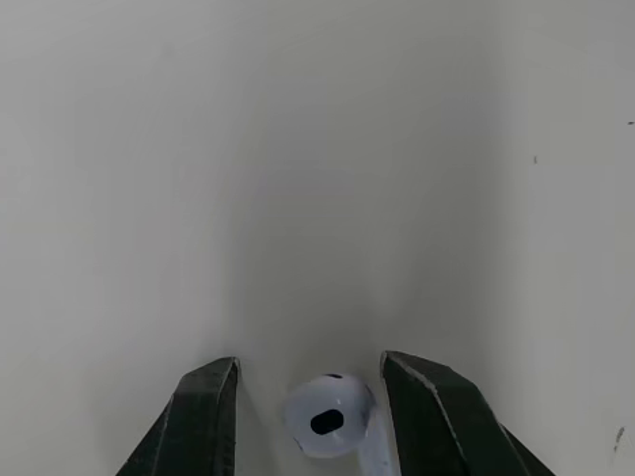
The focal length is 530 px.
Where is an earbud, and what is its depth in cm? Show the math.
Position in the image: (335, 418)
Edges: (312, 456), (384, 420)
Span in pixels = sqrt((384 - 312)^2 + (456 - 420)^2) = 80 px
Actual span: about 1.5 cm
Distance from the camera = focal length * actual span / span in pixels = 530 * 1.5 / 80 = 9.9 cm
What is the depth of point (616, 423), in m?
0.108
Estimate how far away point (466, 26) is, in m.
0.086
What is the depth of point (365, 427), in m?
0.098
